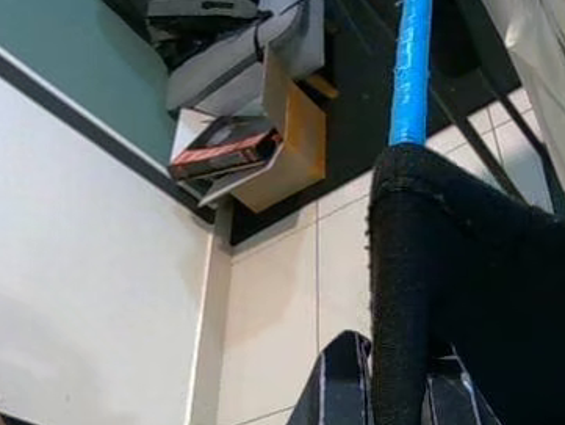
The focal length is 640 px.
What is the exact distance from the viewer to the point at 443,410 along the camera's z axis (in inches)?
2.99

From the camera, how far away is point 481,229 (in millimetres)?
106

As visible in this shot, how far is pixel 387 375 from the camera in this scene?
0.268ft

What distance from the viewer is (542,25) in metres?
0.745

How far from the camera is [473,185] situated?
10.4 cm

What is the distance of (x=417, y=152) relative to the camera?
97 millimetres

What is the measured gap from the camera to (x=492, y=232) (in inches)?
4.20

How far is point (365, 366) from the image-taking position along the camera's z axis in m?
0.085

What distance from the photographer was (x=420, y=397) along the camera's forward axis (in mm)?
80
